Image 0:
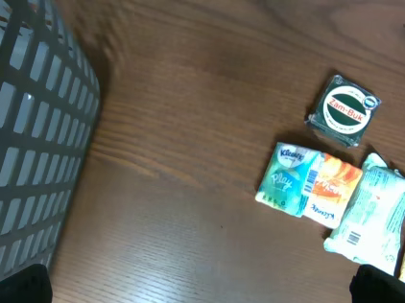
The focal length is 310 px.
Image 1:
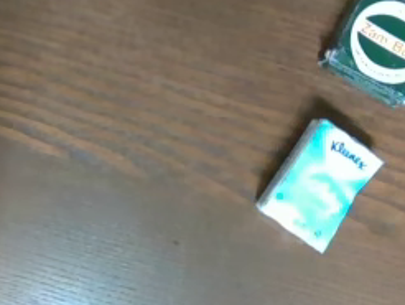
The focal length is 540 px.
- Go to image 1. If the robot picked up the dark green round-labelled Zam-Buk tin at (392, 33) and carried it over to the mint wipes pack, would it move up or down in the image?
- Down
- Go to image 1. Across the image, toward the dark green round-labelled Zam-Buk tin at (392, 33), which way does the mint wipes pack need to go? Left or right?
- Right
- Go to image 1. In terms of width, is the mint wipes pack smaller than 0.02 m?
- Nope
